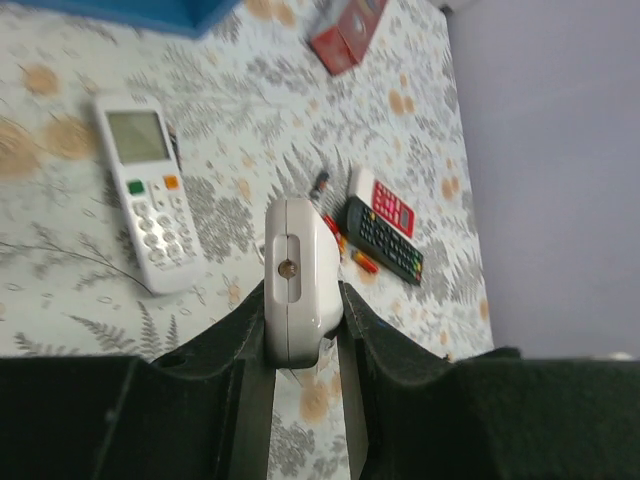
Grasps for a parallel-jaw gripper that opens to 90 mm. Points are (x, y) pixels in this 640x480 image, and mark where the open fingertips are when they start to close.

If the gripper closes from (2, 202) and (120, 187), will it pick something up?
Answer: No

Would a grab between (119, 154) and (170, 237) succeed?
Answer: No

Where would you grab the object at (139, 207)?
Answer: [[79, 204], [197, 185]]

